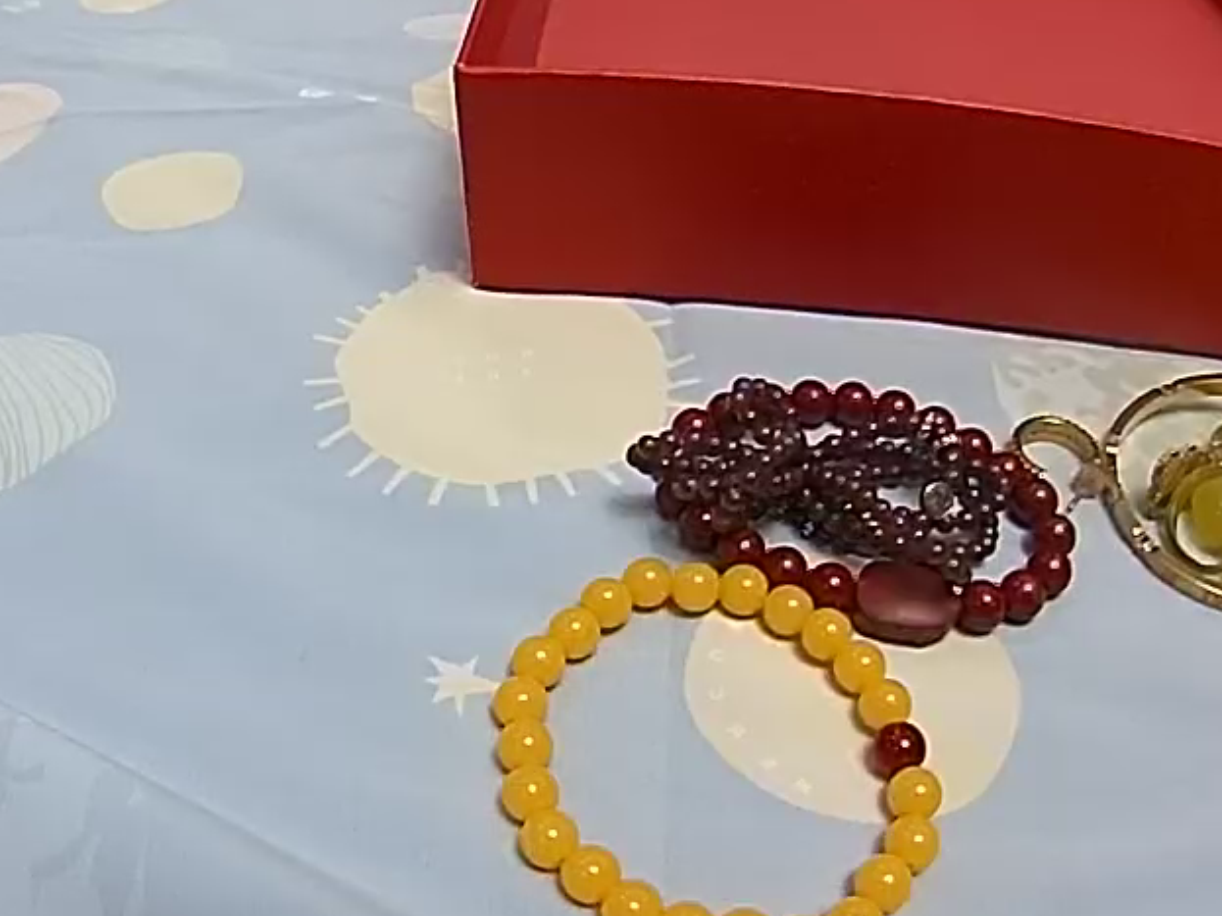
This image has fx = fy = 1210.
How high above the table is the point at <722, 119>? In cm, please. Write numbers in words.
Four centimetres

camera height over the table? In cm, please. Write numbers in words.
Fourteen centimetres

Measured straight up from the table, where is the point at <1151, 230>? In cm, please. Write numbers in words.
Three centimetres

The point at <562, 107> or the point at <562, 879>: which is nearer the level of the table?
The point at <562, 879>

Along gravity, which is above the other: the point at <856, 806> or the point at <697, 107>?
The point at <697, 107>

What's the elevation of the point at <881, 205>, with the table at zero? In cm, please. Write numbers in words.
Three centimetres

